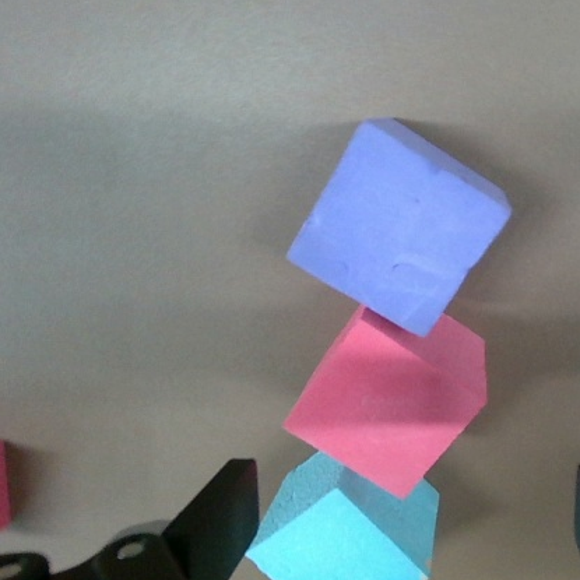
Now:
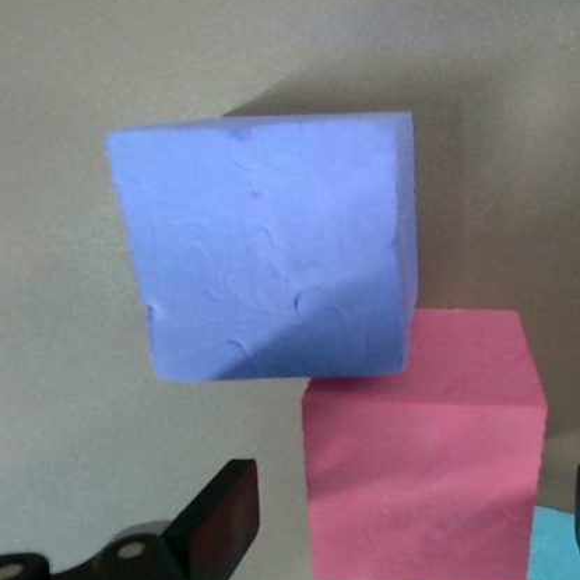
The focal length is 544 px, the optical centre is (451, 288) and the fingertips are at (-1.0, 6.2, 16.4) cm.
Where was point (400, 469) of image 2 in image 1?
[385, 388]
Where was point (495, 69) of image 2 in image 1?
[562, 198]
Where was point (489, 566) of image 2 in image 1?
[390, 474]
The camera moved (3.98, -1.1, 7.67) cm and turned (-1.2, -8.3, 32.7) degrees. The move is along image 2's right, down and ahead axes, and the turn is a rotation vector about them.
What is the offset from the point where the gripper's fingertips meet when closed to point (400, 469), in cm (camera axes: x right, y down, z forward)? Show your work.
Match in image 1: (385, 388)
Lens distortion: small
With the camera's turn undone = (385, 388) rotated by (1.2, 8.3, -32.7) degrees = (521, 375)
Shift in x = 521 - 400 = 121 px
Pixels from centre = 521 - 451 = 70 px
Depth = (focal length * move right - pixels from centre * move ahead) / shift = (544 * 3.98 - 70 * 7.67) / 121 = (2165.12 - 536.9) / 121 = 1628.22 / 121 = 13.5 cm
Right of the camera = (x - centre x) * depth / focal length = (400 - 451) * 13.5 / 544 = -1.3 cm
Down from the camera = (y - centre y) * depth / focal length = (469 - 288) * 13.5 / 544 = 4.5 cm
Offset = (right, down, depth) - fingertips = (-1.3, 4.5, 13.5) - (-1.0, 6.2, 16.4) = (-0.3, -1.7, -2.9) cm
Between the fingers? no
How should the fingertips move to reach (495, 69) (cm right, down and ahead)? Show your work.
Match in image 1: (562, 198)
Lens distortion: small
With the camera's turn undone = (562, 198) rotated by (1.2, 8.3, -32.7) degrees = (570, 114)
Shift in x = 570 - 495 = 75 px
Pixels from centre = 570 - 451 = 119 px
Depth = (focal length * move right - pixels from centre * move ahead) / shift = (544 * 3.98 - 119 * 7.67) / 75 = (2165.12 - 912.73) / 75 = 1252.39 / 75 = 16.7 cm
Right of the camera = (x - centre x) * depth / focal length = (495 - 451) * 16.7 / 544 = 1.4 cm
Down from the camera = (y - centre y) * depth / focal length = (69 - 288) * 16.7 / 544 = -6.7 cm
Offset = (right, down, depth) - fingertips = (1.4, -6.7, 16.7) - (-1.0, 6.2, 16.4) = (2.4, -12.9, 0.3) cm
Between the fingers? no
